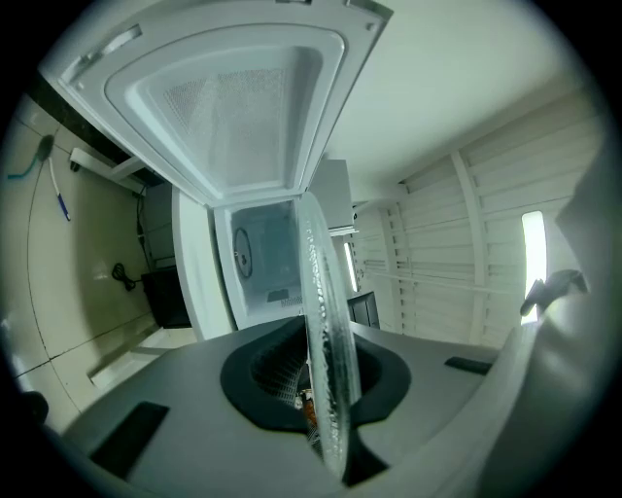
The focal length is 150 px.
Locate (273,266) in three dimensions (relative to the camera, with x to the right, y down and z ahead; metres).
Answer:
(-0.162, 0.071, 0.593)

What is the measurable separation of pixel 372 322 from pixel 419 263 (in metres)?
1.373

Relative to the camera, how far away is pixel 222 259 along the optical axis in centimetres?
32.5

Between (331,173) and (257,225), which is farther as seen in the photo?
(331,173)

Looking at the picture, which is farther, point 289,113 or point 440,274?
point 440,274

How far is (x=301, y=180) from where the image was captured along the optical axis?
0.913 feet

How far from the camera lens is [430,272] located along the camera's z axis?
1.797 m

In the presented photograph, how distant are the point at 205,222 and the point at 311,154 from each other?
0.297m

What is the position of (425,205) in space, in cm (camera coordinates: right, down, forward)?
(155.9, -60.2, 170.1)

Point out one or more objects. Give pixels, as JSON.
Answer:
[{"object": "plate", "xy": [325, 311]}]

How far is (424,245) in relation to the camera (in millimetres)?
1845

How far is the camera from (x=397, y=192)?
6.118ft

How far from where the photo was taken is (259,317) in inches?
13.86

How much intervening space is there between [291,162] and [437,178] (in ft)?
6.937

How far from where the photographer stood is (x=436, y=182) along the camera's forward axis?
1.438 metres

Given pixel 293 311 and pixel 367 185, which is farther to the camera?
pixel 367 185

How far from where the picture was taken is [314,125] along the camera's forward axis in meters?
0.144

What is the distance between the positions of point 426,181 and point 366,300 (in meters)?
1.739
